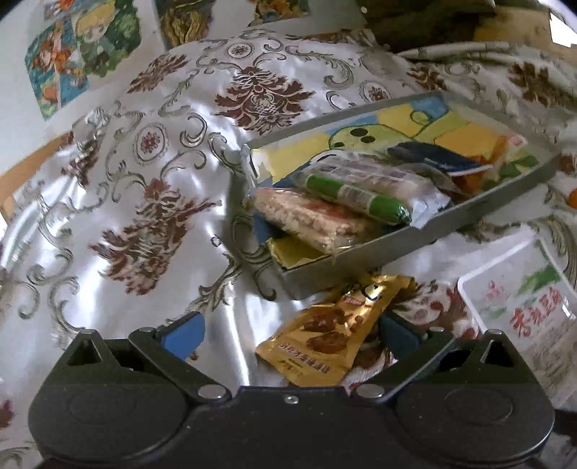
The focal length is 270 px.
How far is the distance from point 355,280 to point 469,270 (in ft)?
0.274

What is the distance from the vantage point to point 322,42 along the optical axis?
18.02 inches

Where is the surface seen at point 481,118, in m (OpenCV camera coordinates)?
(0.283, -0.196, 0.294)

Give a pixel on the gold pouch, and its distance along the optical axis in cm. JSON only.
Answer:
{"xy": [332, 334], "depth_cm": 15.5}

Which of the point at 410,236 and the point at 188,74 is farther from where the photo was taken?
the point at 188,74

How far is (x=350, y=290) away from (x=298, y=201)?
0.250 feet

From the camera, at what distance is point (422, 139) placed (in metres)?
0.312

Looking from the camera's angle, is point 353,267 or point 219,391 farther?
point 353,267

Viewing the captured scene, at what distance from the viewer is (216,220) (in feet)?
0.775

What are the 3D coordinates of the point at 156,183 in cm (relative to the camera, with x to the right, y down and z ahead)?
(-18.6, -9.0, 33.1)

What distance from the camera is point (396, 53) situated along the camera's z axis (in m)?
0.573

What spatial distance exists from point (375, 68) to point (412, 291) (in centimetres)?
47.1

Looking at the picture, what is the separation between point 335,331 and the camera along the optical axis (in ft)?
0.510

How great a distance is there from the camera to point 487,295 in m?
0.137

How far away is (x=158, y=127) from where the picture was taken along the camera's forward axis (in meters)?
0.363

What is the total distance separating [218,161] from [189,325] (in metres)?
0.294

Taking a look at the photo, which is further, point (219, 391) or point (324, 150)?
point (324, 150)

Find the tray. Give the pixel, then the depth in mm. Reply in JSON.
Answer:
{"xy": [480, 207], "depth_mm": 187}

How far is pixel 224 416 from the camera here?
0.051m
